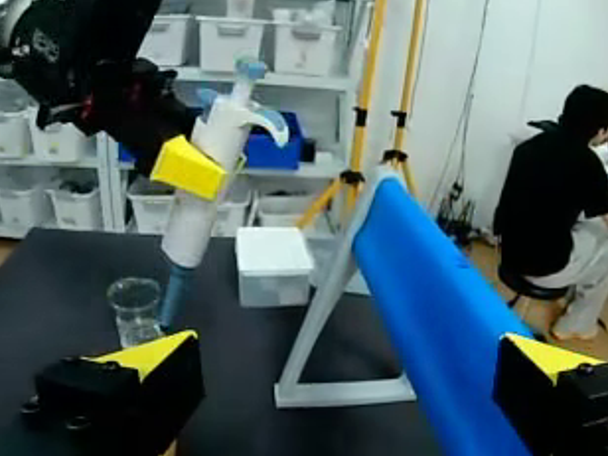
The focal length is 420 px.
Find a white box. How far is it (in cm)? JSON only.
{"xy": [275, 263], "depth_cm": 57.1}
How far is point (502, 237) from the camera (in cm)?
155.1
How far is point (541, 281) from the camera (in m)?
1.460
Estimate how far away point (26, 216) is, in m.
1.662
